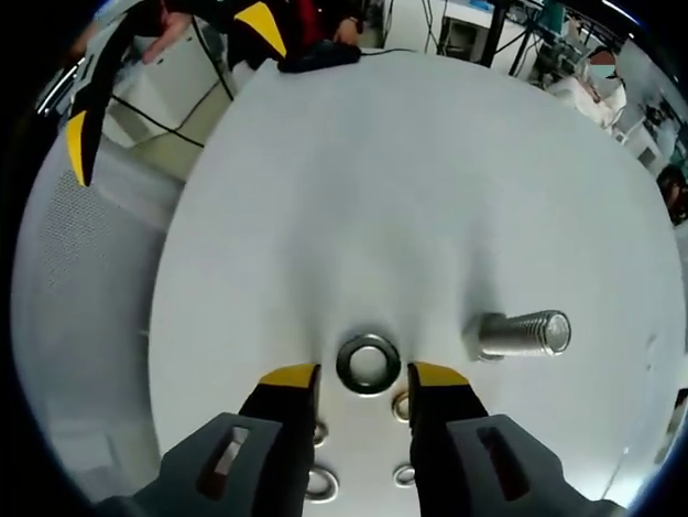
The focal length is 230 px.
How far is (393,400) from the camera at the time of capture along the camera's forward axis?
113 mm

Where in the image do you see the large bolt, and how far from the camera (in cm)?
[521,333], 7.5 cm

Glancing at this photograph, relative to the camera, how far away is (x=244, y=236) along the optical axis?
0.503 feet

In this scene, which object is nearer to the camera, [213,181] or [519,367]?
[519,367]

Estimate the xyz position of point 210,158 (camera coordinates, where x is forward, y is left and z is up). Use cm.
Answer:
(18.6, 13.0, 9.8)

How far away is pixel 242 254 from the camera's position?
0.489ft

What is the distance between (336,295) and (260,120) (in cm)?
19.0

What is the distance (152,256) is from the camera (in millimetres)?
165

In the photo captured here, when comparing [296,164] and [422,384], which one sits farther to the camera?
[296,164]

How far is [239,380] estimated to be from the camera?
12.2 cm

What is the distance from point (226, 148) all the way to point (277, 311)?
6.53 inches

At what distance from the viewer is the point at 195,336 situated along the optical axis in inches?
5.22

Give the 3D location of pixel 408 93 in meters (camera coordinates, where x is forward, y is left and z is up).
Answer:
(0.196, -0.067, 0.175)

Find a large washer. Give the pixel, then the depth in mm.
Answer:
(368, 363), 121 mm

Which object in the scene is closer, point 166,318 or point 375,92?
point 166,318

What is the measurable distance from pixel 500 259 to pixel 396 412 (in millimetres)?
119

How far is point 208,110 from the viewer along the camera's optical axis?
1453 mm

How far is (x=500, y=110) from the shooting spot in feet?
0.61

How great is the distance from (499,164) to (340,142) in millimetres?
139
